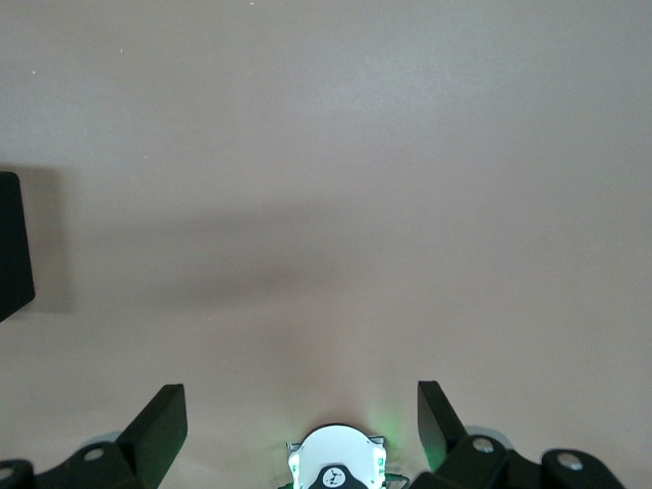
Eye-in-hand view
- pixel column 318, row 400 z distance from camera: 73.7 cm
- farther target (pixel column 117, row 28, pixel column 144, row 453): Pixel column 117, row 28
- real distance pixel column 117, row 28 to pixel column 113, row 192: 24.4 cm
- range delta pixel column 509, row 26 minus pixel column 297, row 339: -14.0 cm
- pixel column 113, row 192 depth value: 63.7 cm
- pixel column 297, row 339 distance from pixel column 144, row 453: 59.6 cm
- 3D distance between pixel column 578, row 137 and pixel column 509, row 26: 19.6 cm
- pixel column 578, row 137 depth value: 60.2 cm
